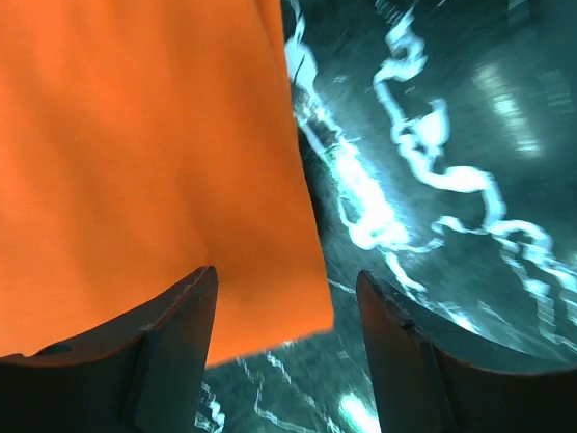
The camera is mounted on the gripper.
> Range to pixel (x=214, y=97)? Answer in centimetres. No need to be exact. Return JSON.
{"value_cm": 14}
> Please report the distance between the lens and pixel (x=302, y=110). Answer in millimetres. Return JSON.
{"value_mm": 166}
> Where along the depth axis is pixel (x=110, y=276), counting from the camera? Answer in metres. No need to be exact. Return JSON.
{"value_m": 0.15}
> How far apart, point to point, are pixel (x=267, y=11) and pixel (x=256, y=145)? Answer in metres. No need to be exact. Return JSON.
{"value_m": 0.05}
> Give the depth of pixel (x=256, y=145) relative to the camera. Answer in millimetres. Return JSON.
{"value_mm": 146}
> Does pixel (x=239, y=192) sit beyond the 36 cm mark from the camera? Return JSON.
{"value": false}
